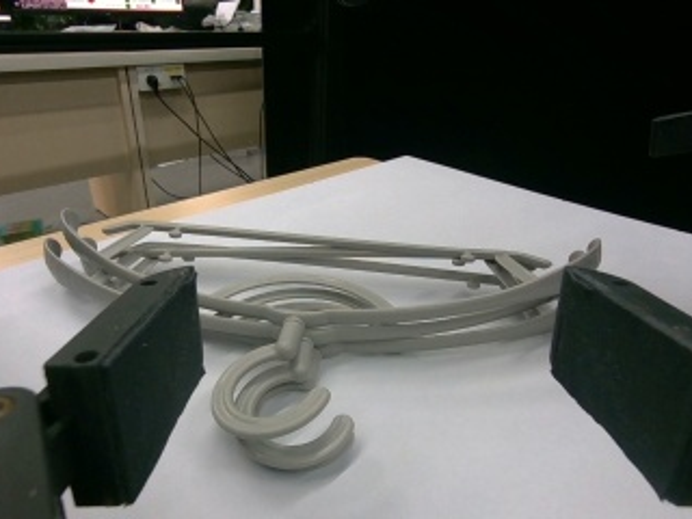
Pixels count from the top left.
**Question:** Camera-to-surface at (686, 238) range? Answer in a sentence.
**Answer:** The scene depth at the surface at (686, 238) is 1.6 feet.

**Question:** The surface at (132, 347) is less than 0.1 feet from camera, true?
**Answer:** no

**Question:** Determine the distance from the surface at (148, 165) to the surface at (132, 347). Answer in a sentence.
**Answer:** The distance from the surface at (148, 165) to the surface at (132, 347) is 5.9 feet.

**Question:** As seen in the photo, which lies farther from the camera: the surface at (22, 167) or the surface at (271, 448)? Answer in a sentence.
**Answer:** When the surface at (22, 167) and the surface at (271, 448) are compared by camera distance, the farther is the surface at (22, 167).

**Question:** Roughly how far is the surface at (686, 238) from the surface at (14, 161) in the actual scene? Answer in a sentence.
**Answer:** The 3D distance between the surface at (686, 238) and the surface at (14, 161) comes to 5.6 feet.

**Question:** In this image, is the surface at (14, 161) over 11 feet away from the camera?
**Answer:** no

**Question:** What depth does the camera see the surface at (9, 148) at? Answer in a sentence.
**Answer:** The scene depth at the surface at (9, 148) is 4.6 feet.

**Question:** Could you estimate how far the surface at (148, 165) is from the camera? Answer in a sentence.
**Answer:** Along the camera's viewing axis, the surface at (148, 165) is 5.6 feet out.

